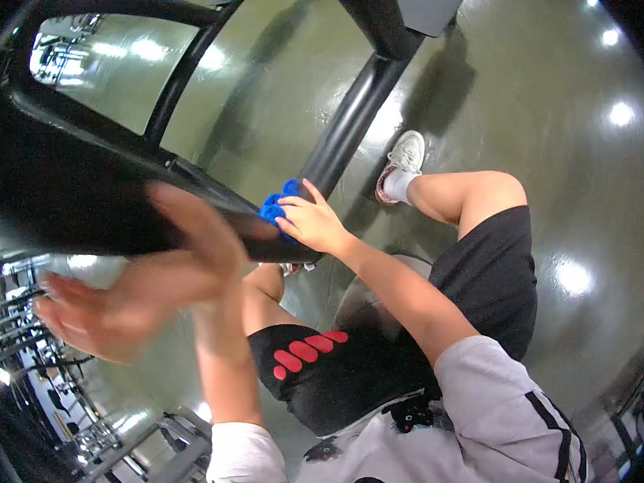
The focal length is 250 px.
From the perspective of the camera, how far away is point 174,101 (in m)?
0.588

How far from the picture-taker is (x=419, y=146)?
25.61 inches

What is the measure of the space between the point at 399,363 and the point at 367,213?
510 millimetres

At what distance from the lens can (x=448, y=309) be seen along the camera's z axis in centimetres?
24.6

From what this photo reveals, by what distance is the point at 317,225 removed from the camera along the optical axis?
1.372 feet

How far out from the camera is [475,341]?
0.645 ft

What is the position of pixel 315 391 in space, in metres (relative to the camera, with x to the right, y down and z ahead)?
(-0.009, 0.235, 0.338)

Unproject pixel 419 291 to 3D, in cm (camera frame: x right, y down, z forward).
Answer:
(11.7, 5.9, 27.6)

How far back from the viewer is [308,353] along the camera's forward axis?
0.361 m

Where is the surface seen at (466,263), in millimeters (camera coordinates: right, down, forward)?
(213, 30, 321)

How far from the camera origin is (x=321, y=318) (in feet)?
2.707

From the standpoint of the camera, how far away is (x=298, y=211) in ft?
1.414

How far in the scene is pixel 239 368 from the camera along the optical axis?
0.682 feet
